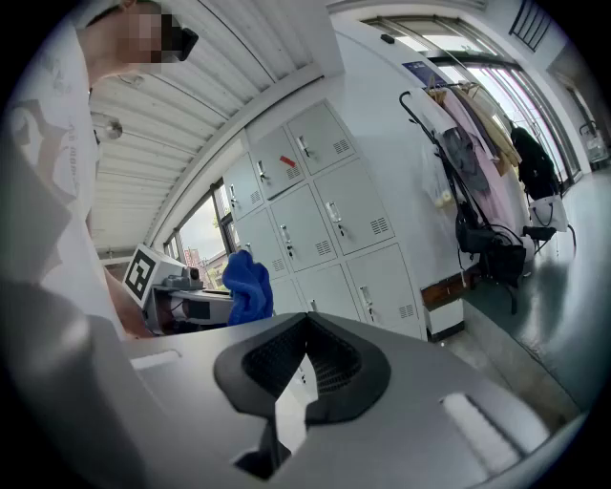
Which is closer to where the photo was taken from, pixel (335, 277) or pixel (202, 248)? Reply in plain English.

Of pixel (335, 277) and pixel (202, 248), the camera is closer to pixel (335, 277).

How far does pixel (254, 267) lie from the point of view of this shot? Give it in cm. Reply in plain English.

In camera coordinates, pixel (254, 267) has a depth of 17.3 centimetres.

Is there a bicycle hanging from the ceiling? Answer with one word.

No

Distance from pixel (254, 267) to the cloth near (249, 287)? Give it in cm. Reply in plain English.

Between the cloth near (249, 287) and pixel (254, 267), the distance is 4.0 centimetres.

Depth order question: does the cloth near (249, 287) come after pixel (422, 334) going away from the camera? Write 1 for yes and 0 for no.

0

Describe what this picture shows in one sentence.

A fisheye view over a gripper shows a room with a bank of pale lockers, a rack of hanging clothes, a blue cloth and a person standing at the left.

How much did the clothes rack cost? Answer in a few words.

The photo can't tell that.

